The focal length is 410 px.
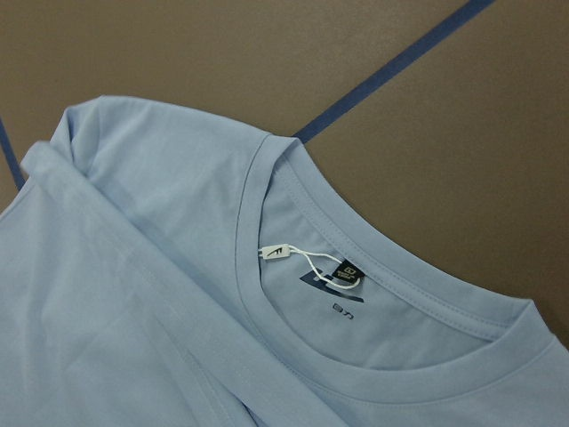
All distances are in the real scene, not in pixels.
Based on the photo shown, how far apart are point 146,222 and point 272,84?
134 millimetres

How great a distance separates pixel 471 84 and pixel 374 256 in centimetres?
11.5

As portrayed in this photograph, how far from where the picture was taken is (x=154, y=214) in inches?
11.73

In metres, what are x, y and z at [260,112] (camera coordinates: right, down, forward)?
(-0.017, -0.068, 0.280)

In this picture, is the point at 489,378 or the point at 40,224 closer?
the point at 489,378

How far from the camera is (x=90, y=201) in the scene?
322 millimetres

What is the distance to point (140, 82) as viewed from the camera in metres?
0.319

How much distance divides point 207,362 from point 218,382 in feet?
0.048

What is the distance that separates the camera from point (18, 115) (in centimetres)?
36.7

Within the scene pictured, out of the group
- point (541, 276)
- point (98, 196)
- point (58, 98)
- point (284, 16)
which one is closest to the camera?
point (541, 276)

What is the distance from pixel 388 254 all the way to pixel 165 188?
0.532 feet

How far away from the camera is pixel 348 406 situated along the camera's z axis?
233mm

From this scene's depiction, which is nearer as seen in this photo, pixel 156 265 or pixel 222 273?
pixel 222 273

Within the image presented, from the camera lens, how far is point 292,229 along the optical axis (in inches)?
10.18

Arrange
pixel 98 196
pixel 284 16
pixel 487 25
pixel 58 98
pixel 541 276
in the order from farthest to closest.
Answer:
pixel 58 98 → pixel 98 196 → pixel 284 16 → pixel 487 25 → pixel 541 276

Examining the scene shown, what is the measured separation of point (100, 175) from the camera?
0.322 metres

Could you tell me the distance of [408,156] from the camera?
0.244 meters

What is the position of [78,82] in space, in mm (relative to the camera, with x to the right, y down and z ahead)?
(-174, -110, 346)

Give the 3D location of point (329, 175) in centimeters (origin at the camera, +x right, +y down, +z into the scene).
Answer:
(2.7, -2.3, 25.8)

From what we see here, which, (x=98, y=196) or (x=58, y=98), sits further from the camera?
(x=58, y=98)

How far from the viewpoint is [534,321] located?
0.210 meters

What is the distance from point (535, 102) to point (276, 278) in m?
0.179

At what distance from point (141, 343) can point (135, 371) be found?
1.9 cm
